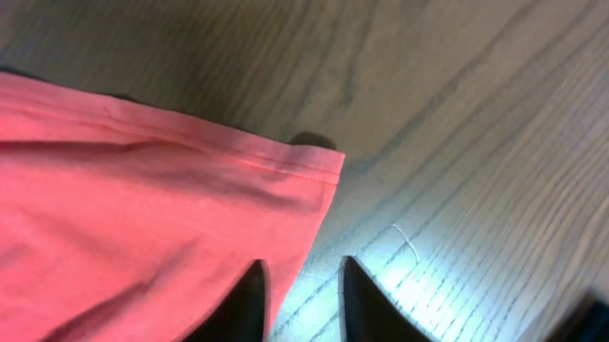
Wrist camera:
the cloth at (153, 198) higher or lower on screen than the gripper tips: Higher.
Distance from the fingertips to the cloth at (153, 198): 0.113 metres.
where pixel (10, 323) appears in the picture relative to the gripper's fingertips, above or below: Below.
